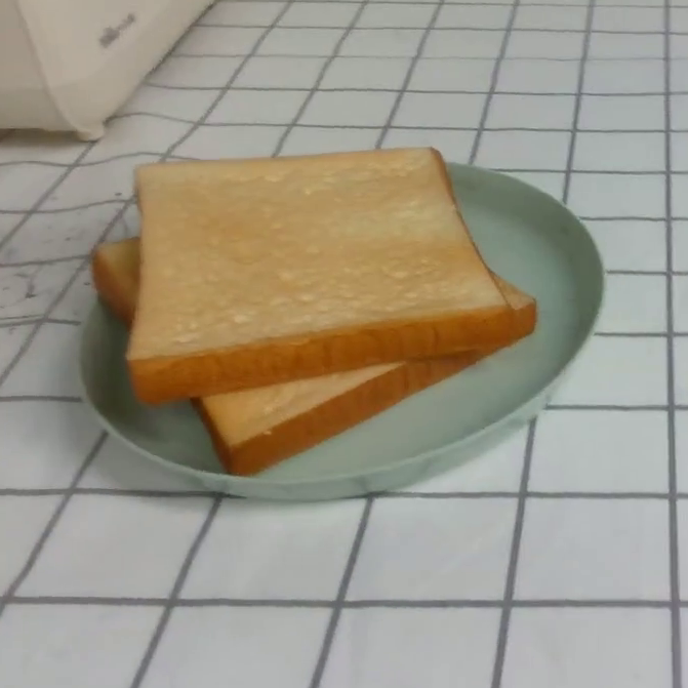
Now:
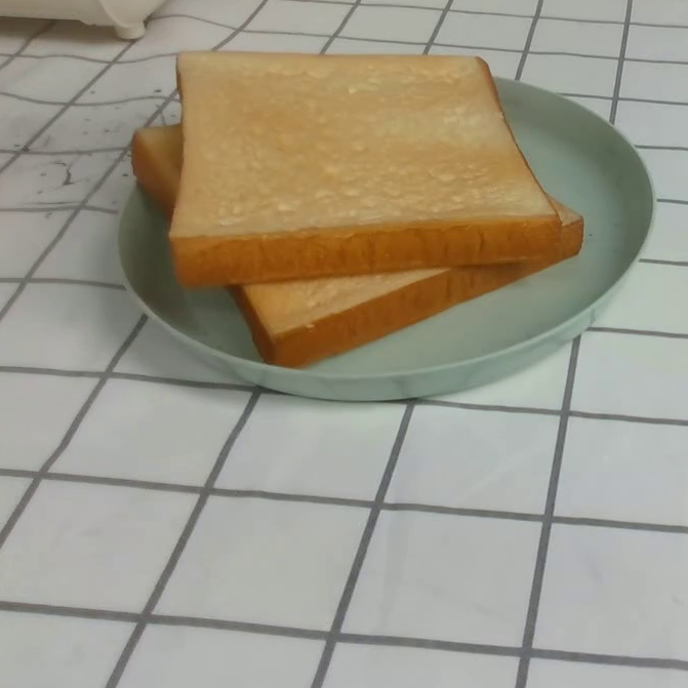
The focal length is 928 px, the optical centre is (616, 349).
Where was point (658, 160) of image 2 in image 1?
[610, 232]
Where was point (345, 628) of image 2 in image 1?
out of view
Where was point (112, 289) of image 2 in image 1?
[74, 403]
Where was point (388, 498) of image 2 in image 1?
[349, 596]
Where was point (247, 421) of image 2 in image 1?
[210, 529]
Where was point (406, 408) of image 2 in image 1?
[366, 503]
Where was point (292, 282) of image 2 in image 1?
[250, 389]
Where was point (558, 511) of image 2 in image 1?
[517, 595]
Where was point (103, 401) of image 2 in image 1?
[67, 518]
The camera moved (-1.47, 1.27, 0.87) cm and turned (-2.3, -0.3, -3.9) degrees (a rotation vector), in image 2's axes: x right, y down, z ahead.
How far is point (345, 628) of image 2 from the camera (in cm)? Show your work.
In image 1: out of view, so can't triangulate
Depth: about 23.0 cm
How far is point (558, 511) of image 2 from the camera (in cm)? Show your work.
In image 1: (517, 595)
Lens distortion: small
With the camera's turn undone = (517, 595) rotated by (2.3, 0.3, 3.9) degrees = (508, 548)
Disparity in x = 508 - 558 = -50 px
Pixels from centre = 508 - 616 = -108 px
Depth = (focal length * move right - pixels from centre * move ahead) / disparity = (928 * (-1.47) - (-108) * 0.87) / (-50) = (-1364.16 - (-93.96)) / (-50) = -1270.2 / (-50) = 25.4 cm
